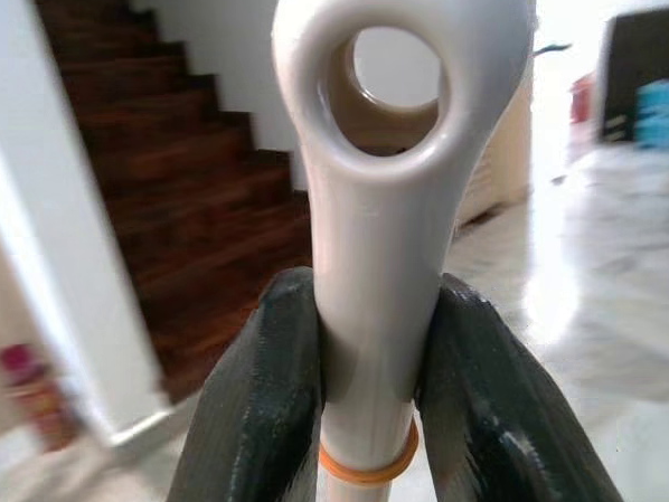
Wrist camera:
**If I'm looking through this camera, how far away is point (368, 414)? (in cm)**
9.0cm.

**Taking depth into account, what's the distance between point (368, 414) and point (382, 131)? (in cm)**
5.5cm.

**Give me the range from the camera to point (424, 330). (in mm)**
76mm.

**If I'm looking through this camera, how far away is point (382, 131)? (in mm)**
66mm.

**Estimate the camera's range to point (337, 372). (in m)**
0.082m.

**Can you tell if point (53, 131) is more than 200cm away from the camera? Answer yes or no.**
No.

